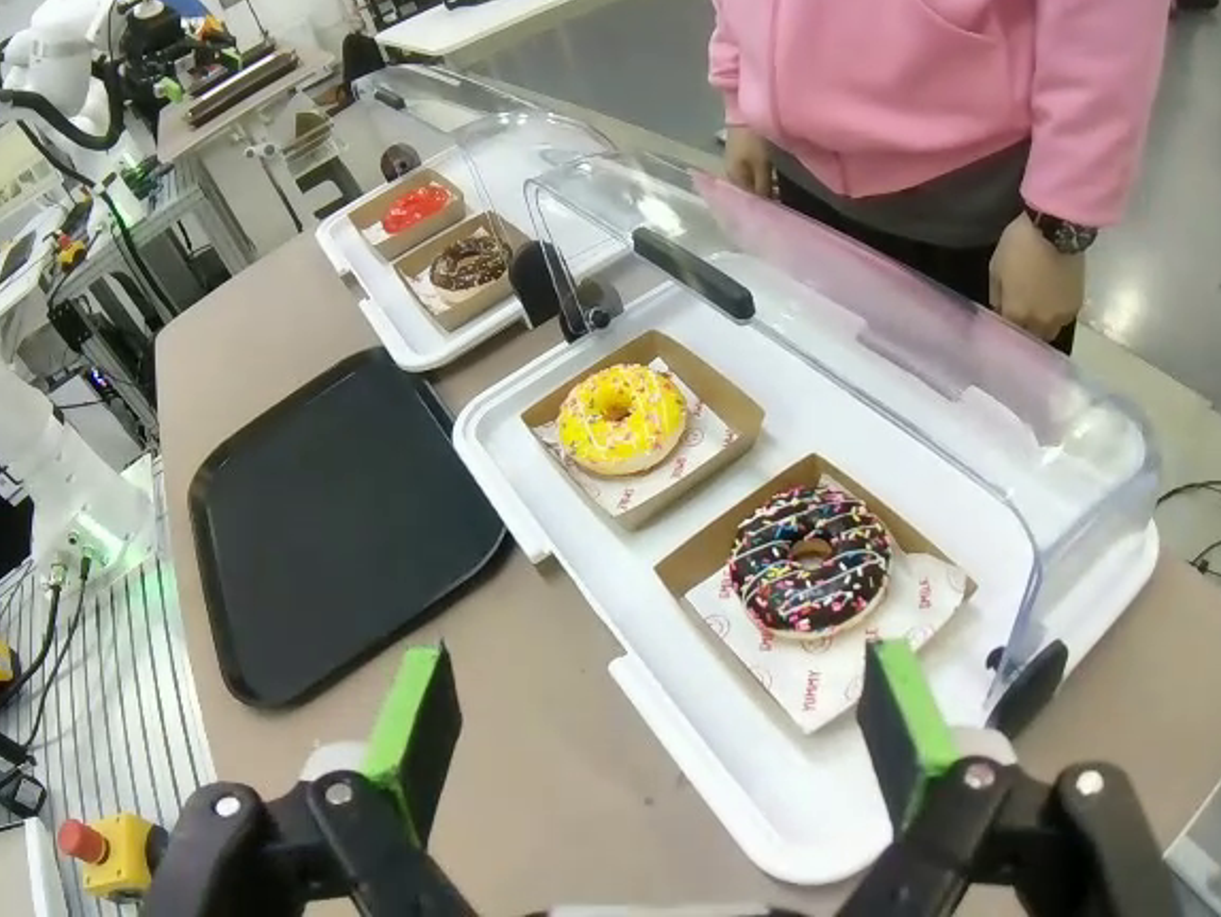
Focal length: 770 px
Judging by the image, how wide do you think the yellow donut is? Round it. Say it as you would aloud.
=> nine centimetres
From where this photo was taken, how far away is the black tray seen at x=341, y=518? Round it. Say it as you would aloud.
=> sixty-one centimetres
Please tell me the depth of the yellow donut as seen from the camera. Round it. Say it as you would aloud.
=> fifty-four centimetres
